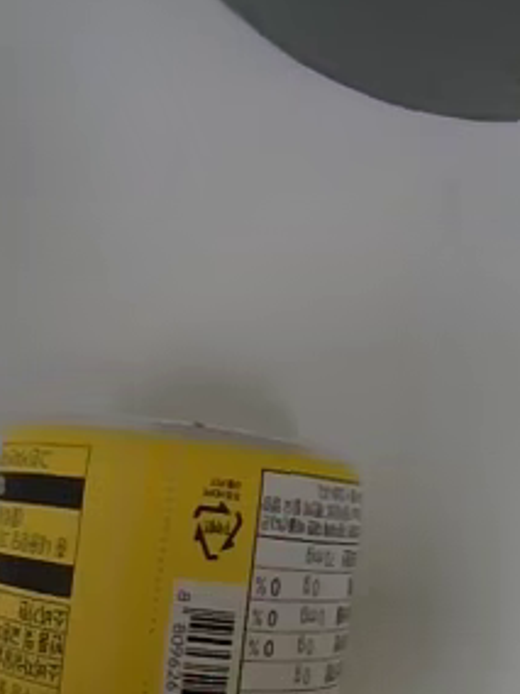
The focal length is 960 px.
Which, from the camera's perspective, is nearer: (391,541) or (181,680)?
(181,680)

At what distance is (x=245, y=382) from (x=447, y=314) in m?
0.045

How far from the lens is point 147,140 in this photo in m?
0.215

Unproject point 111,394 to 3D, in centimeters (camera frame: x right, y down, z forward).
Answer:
(-3.1, 1.0, 20.2)

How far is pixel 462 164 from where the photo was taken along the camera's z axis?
0.721 feet

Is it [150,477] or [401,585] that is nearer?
[150,477]

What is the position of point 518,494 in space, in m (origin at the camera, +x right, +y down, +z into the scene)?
(0.054, 0.031, 0.205)

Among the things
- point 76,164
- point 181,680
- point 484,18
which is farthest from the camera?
point 76,164

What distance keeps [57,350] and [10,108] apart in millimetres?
54

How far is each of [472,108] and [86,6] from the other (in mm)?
85

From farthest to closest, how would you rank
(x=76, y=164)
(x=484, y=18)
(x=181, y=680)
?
(x=76, y=164), (x=484, y=18), (x=181, y=680)

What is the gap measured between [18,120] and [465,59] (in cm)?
9.2

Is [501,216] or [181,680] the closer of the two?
[181,680]

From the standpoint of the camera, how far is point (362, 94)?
8.70 inches

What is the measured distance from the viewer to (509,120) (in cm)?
22.3

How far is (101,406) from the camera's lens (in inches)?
7.90

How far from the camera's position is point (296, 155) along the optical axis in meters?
0.217

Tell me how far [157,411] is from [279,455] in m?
0.063

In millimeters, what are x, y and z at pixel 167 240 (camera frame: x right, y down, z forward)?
(-20, -22, 210)

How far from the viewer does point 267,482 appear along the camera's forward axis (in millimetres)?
141

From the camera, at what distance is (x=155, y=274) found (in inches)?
8.20

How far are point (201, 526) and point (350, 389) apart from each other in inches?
3.03

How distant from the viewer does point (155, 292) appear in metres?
0.207
